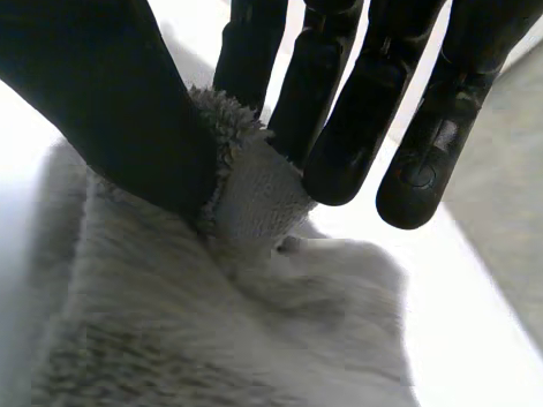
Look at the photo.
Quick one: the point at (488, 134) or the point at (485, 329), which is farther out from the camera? The point at (488, 134) is farther.
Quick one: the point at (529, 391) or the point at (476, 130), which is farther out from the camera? The point at (476, 130) is farther.
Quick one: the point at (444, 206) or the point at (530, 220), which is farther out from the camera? The point at (444, 206) is farther.
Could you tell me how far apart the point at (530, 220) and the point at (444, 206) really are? I'd say 14.4 cm.
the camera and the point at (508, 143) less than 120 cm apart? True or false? true
